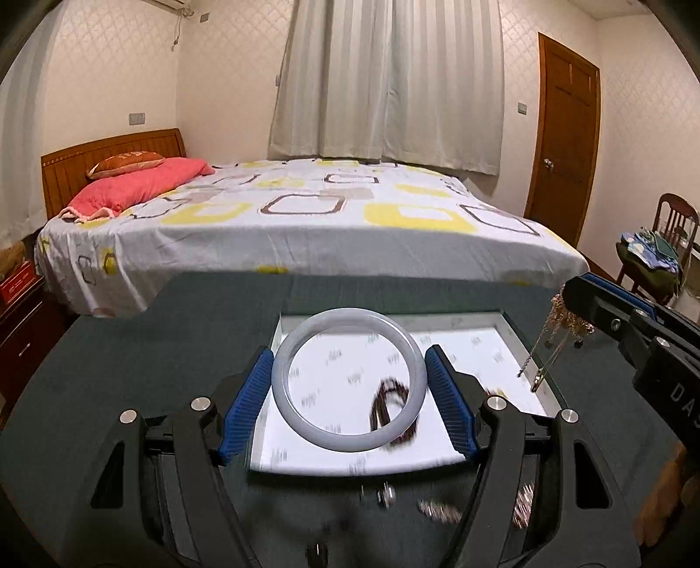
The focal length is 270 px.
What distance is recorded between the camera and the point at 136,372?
0.261 m

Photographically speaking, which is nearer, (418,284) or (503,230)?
(418,284)

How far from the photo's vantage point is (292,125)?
1.600 metres

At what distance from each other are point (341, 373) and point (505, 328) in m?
0.249

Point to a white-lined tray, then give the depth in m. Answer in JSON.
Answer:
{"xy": [442, 455], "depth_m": 0.211}

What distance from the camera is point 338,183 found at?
100.1 cm

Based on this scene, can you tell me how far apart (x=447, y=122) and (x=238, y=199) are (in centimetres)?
152.2

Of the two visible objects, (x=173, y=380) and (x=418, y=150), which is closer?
(x=173, y=380)

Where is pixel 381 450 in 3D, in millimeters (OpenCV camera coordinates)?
(30, 160, 220)

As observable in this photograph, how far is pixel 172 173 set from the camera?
3.583 feet

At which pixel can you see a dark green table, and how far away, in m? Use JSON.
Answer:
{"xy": [131, 358], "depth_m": 0.277}

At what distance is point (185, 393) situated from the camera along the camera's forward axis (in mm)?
253

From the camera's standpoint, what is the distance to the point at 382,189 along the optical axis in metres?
0.909

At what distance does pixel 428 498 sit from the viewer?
6.80 inches

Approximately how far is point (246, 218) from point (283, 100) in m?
1.458

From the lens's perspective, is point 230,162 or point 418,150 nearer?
point 418,150

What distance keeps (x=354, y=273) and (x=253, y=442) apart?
1.325ft

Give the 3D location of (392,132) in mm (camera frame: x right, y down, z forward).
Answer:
(287, -1028, 1630)

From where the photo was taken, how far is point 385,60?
1332 millimetres
